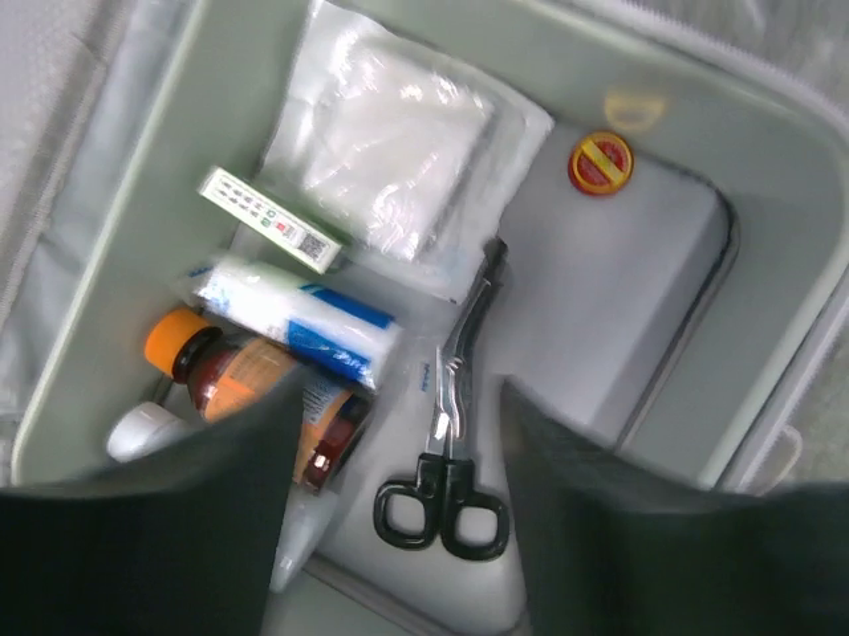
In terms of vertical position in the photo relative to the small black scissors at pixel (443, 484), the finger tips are further up.
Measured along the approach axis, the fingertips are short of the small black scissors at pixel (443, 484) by 0.01 m.
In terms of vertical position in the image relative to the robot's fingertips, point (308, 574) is further down.
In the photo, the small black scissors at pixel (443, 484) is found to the right of the gripper.
